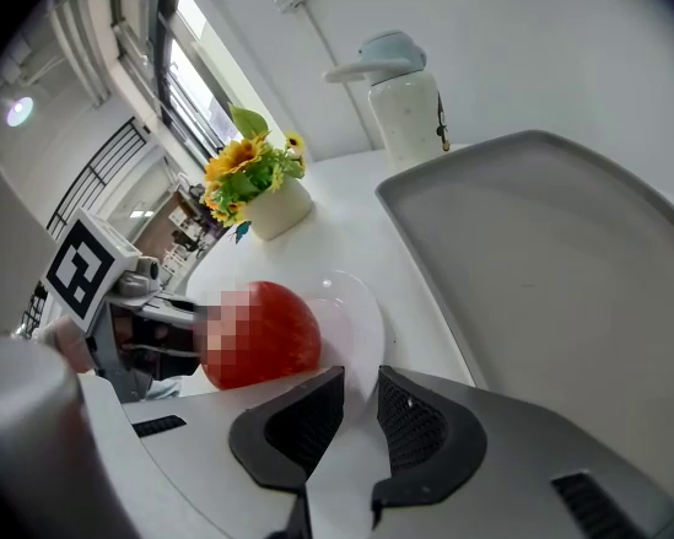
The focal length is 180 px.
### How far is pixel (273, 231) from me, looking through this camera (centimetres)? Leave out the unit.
31.9

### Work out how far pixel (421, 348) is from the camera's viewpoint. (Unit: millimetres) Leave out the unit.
107

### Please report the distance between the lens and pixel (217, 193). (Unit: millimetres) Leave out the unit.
239

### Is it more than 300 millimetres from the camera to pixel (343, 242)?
no

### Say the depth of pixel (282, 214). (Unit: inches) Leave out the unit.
11.8

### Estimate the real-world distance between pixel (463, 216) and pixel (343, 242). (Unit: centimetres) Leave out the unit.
13.3

